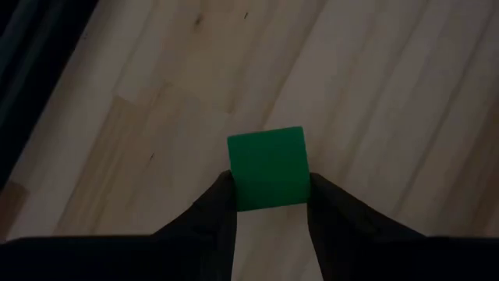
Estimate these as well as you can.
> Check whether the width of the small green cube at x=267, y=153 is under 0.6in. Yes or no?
No
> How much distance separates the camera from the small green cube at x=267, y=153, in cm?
Looks like 10.1cm.
